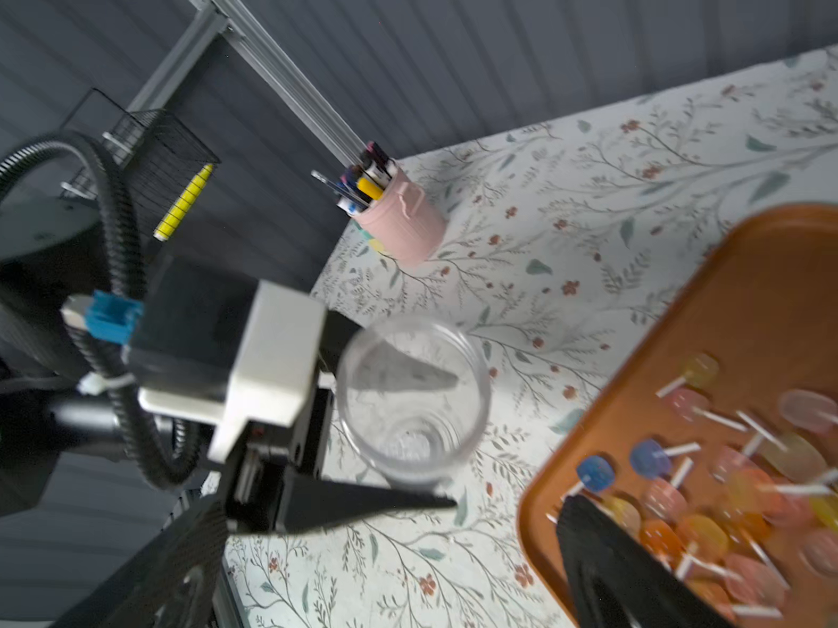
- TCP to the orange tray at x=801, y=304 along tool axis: 151 mm
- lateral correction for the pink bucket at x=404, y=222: Right: 5 mm
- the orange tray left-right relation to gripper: Right
